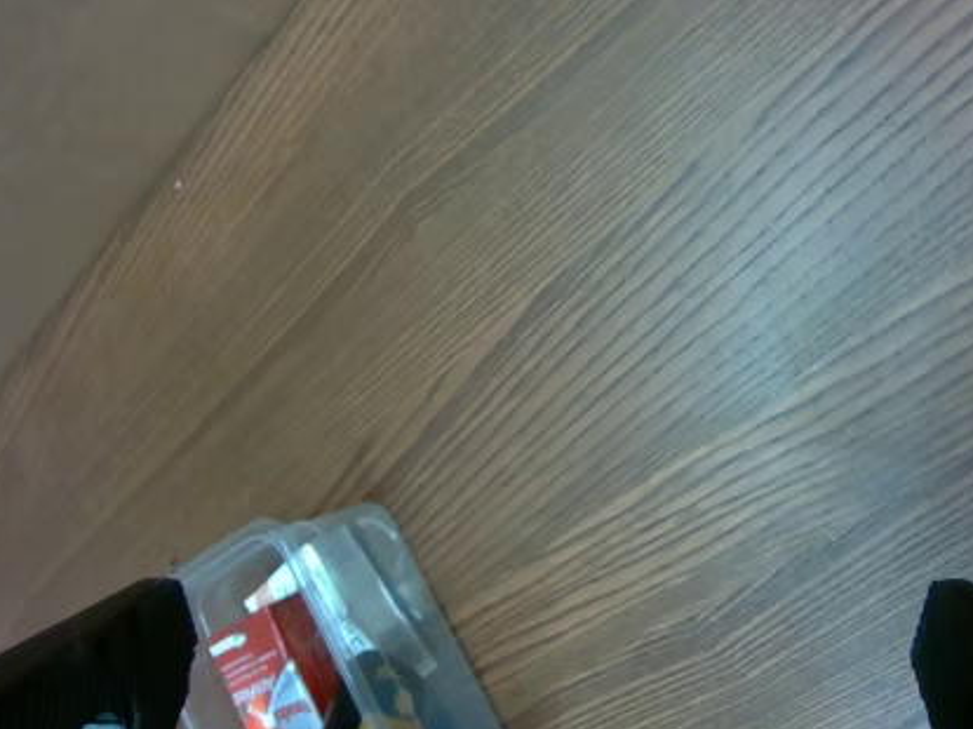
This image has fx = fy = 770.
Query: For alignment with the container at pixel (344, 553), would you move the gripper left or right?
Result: left
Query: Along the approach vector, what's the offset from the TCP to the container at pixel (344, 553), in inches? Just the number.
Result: 11.1
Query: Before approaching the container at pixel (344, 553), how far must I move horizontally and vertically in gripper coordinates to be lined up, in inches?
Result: left by 4.7, then down by 8.9
